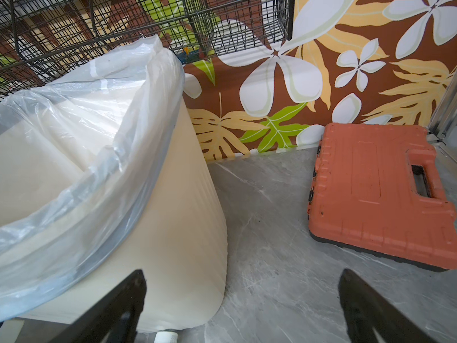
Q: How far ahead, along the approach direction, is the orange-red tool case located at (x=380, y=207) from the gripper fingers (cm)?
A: Approx. 18.2 cm
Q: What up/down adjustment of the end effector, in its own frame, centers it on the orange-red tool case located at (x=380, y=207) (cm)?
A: Down: 9.3 cm
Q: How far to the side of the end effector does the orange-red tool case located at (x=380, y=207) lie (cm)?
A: Right: 21.7 cm
